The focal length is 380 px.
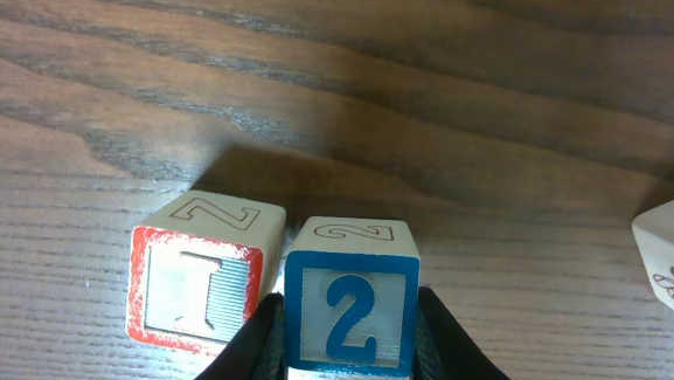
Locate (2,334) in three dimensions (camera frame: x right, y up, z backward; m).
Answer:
(-0.110, -0.048, -0.126)

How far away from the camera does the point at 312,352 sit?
85mm

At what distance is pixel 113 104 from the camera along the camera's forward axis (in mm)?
107

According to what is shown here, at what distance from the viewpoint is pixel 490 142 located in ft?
0.349

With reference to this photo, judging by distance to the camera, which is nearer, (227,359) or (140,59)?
(227,359)

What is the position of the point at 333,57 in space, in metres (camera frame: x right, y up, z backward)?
(-0.001, 0.036, -0.102)

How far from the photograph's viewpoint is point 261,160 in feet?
0.359

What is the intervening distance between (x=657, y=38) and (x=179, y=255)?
0.438 ft

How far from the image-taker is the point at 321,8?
0.099 meters

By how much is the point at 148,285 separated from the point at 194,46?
6.3 centimetres

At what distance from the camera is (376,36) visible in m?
0.100

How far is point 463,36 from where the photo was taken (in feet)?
0.327

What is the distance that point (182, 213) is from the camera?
0.306 feet

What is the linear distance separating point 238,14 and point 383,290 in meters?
0.079

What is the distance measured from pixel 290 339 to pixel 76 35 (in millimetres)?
98

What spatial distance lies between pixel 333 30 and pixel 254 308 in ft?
0.239

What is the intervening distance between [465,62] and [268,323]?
8.2 cm

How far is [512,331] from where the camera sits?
0.399 feet

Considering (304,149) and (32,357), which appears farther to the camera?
(32,357)

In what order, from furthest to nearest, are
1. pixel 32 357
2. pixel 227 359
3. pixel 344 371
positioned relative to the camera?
pixel 32 357
pixel 344 371
pixel 227 359

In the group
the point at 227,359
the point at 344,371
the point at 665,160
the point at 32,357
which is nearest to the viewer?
the point at 227,359

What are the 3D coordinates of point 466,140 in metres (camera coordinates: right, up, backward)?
(0.037, 0.014, -0.107)

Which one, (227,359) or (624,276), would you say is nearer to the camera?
(227,359)
